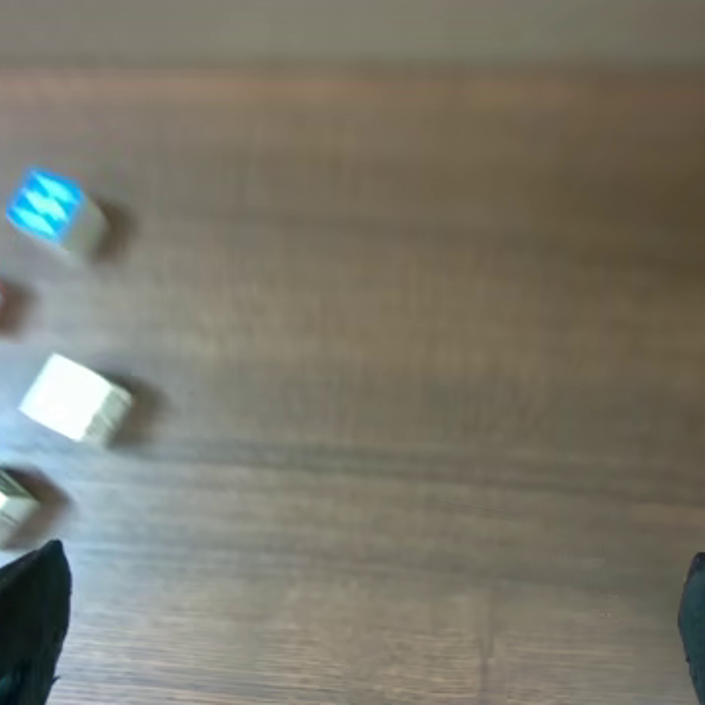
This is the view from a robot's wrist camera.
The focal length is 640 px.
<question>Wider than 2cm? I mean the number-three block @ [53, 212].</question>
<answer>Yes.</answer>
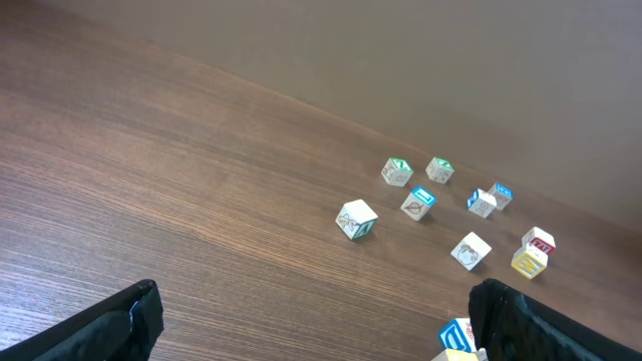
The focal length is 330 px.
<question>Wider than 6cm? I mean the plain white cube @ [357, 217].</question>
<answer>No.</answer>
